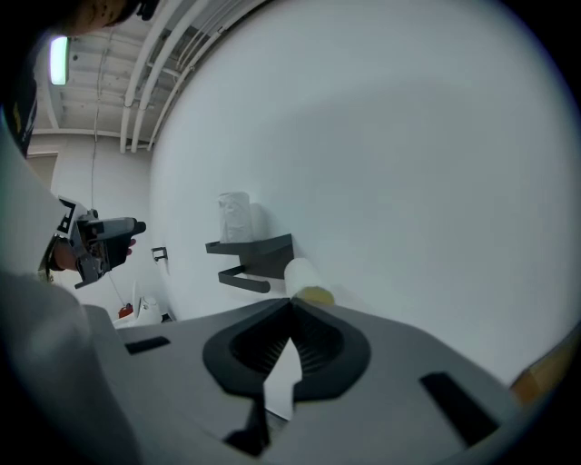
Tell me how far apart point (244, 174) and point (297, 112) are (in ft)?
0.615

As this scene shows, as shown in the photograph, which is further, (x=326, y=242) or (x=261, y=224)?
(x=261, y=224)

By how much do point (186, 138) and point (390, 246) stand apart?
92.7cm

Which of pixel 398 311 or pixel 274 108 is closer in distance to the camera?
pixel 398 311

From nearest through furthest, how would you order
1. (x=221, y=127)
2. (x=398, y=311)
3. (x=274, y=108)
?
(x=398, y=311) → (x=274, y=108) → (x=221, y=127)

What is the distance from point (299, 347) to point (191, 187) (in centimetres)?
64.3

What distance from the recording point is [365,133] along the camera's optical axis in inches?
7.08

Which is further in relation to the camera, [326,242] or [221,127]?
[221,127]

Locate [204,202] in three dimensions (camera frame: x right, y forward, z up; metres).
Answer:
(-0.303, 0.428, 0.092)

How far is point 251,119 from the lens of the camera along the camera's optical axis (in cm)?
29.4

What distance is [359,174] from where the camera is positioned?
19.4 centimetres

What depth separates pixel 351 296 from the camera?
0.214 metres

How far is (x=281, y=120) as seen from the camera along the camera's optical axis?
0.252m

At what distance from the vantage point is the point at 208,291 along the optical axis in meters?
0.482

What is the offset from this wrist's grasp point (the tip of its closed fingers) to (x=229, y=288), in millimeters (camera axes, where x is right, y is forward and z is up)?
(-189, 285, -138)

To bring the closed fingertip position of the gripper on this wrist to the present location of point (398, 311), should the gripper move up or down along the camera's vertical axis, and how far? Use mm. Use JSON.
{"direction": "down", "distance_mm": 88}

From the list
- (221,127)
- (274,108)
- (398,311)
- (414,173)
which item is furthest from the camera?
(221,127)

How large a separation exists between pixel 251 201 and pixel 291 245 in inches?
5.61

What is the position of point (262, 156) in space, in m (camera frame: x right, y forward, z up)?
(-0.064, 0.284, 0.162)

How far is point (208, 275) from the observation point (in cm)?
46.2

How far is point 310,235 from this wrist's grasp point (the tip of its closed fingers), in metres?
0.151

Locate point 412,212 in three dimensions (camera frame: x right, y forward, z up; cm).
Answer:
(17.8, 16.1, 2.4)

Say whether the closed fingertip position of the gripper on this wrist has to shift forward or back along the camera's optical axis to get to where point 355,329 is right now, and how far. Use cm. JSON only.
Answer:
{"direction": "back", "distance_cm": 5.2}

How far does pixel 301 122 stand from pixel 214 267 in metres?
0.491

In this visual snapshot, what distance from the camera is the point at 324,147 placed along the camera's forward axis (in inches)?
8.52

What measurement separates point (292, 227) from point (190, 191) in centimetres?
51.6

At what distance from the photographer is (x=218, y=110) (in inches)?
14.79
